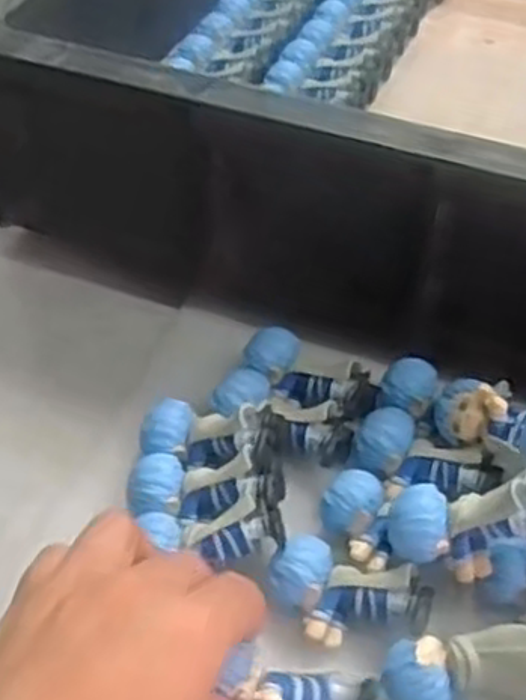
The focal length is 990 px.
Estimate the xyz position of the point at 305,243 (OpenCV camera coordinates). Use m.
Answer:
(0.020, -0.049, 0.454)

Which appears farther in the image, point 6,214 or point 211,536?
point 6,214

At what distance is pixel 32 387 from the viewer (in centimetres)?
47.2

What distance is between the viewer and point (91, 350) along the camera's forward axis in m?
0.489

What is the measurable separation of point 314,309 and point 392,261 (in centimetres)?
5.5

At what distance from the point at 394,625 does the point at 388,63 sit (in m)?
0.395

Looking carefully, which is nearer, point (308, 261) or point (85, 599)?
point (85, 599)

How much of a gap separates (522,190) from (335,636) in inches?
7.27

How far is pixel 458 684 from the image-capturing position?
1.123 ft

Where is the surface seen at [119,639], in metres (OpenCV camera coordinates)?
(-0.036, 0.074, 0.254)

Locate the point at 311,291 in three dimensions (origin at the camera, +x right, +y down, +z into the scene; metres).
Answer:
(0.023, -0.028, 0.472)

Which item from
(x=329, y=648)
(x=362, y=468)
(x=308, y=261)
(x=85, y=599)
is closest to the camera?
(x=85, y=599)

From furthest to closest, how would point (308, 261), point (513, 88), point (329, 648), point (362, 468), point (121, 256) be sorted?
point (513, 88) > point (121, 256) > point (308, 261) > point (362, 468) > point (329, 648)

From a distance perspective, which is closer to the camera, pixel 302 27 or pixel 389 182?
pixel 389 182

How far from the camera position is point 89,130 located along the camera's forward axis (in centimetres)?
46.5

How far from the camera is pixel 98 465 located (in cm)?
43.4

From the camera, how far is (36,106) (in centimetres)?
46.8

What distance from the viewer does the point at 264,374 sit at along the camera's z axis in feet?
1.452

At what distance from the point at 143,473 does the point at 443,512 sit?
0.394 feet

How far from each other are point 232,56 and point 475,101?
156 millimetres

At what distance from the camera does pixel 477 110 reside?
0.618 m

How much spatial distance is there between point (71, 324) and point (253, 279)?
97 mm

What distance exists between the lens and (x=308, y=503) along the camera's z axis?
410mm
